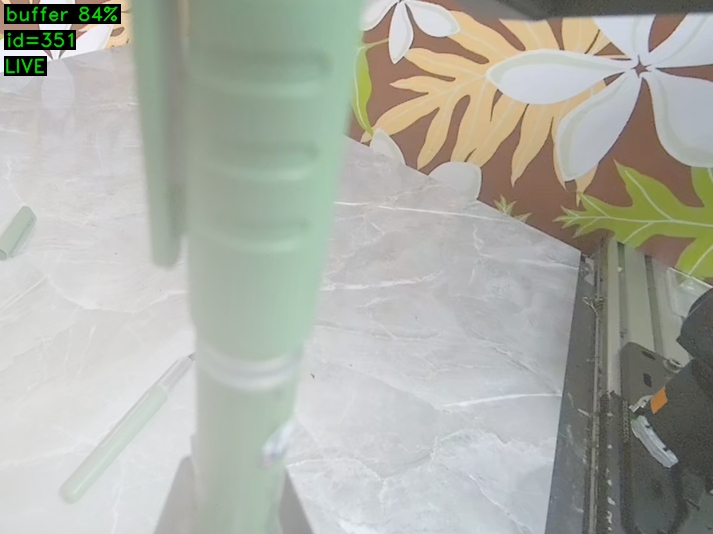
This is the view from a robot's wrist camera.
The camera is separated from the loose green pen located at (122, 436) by 11 inches.
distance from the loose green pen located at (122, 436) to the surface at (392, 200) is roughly 16 inches
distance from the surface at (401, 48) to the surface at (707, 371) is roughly 18 inches
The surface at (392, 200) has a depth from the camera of 24 inches.
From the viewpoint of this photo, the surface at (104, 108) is 21 inches away.
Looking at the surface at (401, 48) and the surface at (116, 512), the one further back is the surface at (401, 48).
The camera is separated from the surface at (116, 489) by 10 inches.
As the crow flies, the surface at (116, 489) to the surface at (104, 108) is 18 inches.
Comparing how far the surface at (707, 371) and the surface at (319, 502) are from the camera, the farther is the surface at (707, 371).
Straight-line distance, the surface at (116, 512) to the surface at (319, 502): 5 inches.
